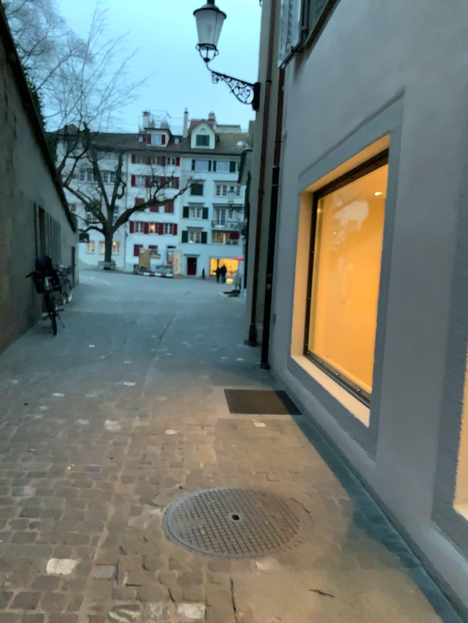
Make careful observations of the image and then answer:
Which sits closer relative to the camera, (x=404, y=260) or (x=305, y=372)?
(x=404, y=260)

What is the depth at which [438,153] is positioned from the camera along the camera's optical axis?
2.25 metres

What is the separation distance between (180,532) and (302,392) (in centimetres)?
229

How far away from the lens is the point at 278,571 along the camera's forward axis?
86.4 inches

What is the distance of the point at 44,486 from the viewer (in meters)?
2.86

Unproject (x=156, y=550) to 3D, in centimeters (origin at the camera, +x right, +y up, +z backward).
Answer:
(-34, -109, -233)

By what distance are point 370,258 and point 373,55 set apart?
1.32 meters

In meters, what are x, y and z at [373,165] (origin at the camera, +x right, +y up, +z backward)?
(0.92, 0.92, -3.44)

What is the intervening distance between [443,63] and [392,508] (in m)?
2.08

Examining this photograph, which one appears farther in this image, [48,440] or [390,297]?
[48,440]

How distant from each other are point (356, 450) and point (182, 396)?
2118 millimetres

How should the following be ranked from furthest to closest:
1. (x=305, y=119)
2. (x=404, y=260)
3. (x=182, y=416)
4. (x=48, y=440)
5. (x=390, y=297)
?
(x=305, y=119), (x=182, y=416), (x=48, y=440), (x=390, y=297), (x=404, y=260)

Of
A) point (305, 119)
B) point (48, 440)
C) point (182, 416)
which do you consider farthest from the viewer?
point (305, 119)

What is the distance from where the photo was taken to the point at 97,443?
11.7 feet

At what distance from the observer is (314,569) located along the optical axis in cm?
222

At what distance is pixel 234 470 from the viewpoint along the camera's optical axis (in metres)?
3.24

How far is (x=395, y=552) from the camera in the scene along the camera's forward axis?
2.35 metres

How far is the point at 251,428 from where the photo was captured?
4.08m

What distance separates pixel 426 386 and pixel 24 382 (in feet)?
12.3

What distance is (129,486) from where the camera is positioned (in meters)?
2.94

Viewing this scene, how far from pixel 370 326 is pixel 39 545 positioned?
100.0 inches

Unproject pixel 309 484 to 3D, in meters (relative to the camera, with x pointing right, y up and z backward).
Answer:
(0.45, -1.05, -3.06)
